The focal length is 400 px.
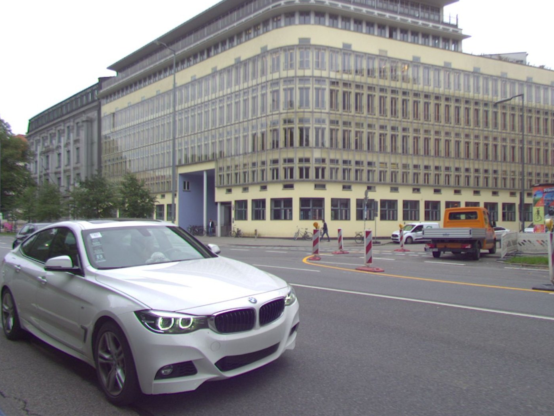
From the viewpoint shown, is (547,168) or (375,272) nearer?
(375,272)

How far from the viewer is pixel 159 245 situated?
5.73m

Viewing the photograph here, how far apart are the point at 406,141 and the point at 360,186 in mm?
6983

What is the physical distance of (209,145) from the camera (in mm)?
42318

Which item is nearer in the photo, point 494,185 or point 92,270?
point 92,270

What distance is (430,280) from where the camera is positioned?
400 inches

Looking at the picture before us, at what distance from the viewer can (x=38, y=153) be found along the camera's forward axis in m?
80.9

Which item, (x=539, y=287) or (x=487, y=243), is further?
(x=487, y=243)

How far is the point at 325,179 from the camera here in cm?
3469

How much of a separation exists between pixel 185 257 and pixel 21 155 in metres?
78.9

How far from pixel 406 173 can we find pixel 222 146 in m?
18.4

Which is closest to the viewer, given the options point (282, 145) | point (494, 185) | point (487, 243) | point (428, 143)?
point (487, 243)

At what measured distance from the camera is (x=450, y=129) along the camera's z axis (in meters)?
38.6

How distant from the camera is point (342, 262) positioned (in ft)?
51.2

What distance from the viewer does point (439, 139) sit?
38.2 metres

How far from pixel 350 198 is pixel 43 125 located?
70.1 meters

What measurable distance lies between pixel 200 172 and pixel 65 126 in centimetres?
4150

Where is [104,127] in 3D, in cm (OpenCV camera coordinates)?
(-2537, -1158, 6096)

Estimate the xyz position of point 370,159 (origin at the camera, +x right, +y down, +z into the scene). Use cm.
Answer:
(862, -432, 3601)

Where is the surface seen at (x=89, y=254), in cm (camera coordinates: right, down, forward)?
(-267, 65, 586)

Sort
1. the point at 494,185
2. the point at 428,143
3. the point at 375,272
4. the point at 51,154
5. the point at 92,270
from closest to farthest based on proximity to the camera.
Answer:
1. the point at 92,270
2. the point at 375,272
3. the point at 428,143
4. the point at 494,185
5. the point at 51,154

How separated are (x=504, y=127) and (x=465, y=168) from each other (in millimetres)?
7435

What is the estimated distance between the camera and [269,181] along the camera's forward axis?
3596cm
